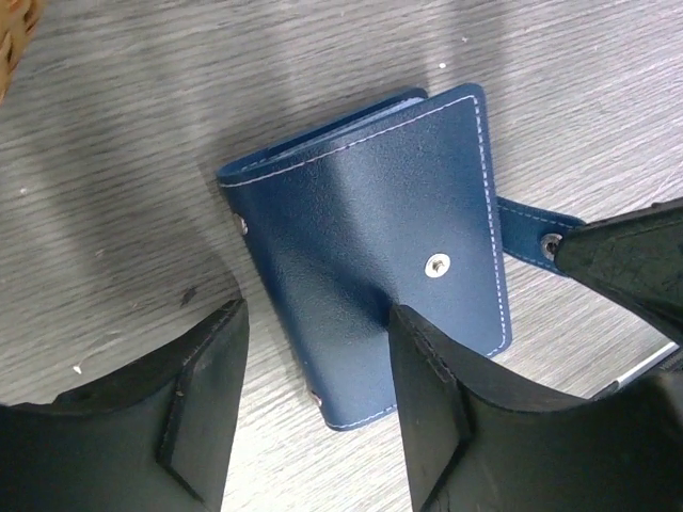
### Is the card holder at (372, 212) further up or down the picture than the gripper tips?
up

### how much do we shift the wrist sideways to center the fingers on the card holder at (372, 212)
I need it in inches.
right by 0.7 inches

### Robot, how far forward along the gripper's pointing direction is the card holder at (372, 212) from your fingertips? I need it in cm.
1.5 centimetres

